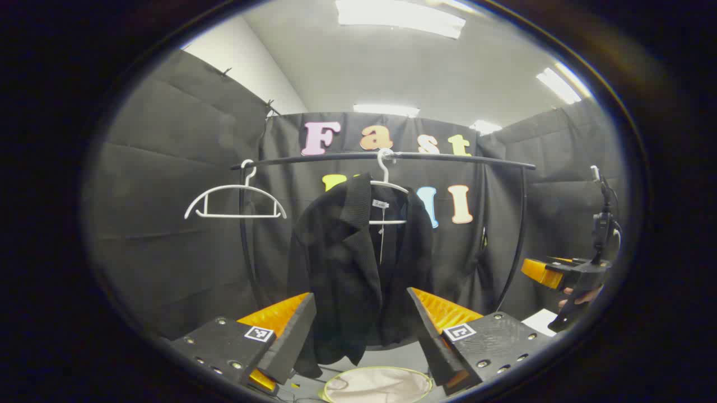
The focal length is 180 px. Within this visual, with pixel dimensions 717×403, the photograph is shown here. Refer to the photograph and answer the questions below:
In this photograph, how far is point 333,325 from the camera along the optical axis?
32.2 centimetres

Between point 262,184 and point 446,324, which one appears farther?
point 262,184

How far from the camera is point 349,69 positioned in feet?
5.796

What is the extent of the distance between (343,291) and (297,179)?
103.6cm

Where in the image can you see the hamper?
(377,385)

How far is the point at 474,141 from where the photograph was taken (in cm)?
116.3

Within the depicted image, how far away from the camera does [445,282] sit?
1145 millimetres

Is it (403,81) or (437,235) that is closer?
(437,235)

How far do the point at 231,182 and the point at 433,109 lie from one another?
300.7 centimetres

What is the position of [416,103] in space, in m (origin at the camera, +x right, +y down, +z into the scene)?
(0.940, -1.836, 2.337)

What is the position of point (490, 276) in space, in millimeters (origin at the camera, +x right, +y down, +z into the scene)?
(998, 621, 967)

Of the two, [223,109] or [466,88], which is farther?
[466,88]

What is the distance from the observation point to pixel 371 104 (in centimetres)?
251.2

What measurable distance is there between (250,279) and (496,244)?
1.516 m

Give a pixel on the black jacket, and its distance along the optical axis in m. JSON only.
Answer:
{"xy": [358, 268], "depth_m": 0.318}

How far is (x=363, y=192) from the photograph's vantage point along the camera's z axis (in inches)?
13.40

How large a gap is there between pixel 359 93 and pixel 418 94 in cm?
90.8

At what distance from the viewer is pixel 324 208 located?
334mm

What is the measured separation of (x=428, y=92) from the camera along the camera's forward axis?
2.021 metres
